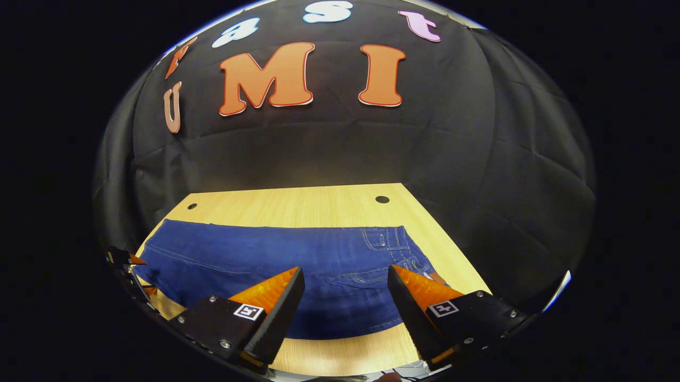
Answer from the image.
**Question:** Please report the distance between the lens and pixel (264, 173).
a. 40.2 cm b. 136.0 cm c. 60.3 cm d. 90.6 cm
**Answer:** c

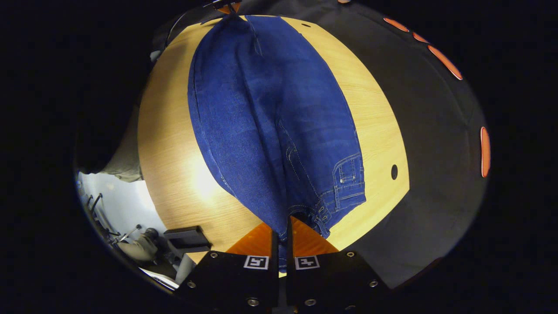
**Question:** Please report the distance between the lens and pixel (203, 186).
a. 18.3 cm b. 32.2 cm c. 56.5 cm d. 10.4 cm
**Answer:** a

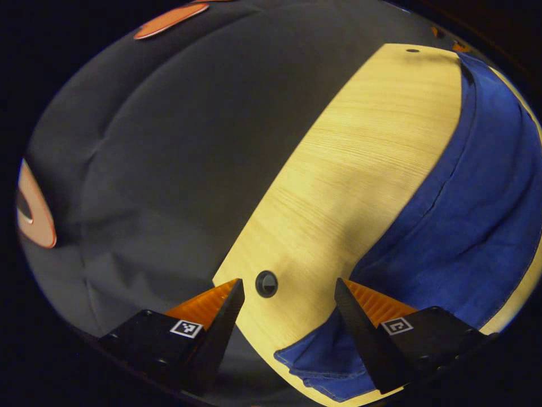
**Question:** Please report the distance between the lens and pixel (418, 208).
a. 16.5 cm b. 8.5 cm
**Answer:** a

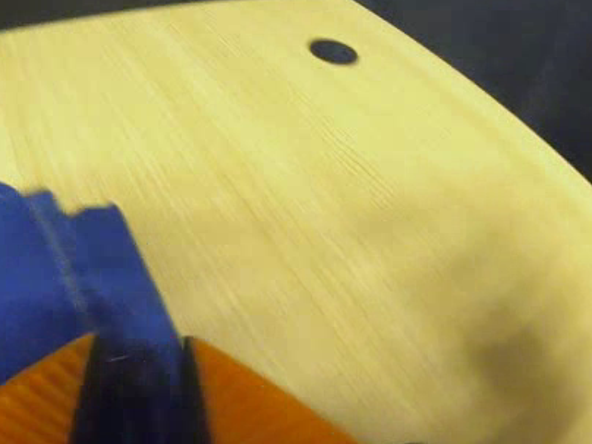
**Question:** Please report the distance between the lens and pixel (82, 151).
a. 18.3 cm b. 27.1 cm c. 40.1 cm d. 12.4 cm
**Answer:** b

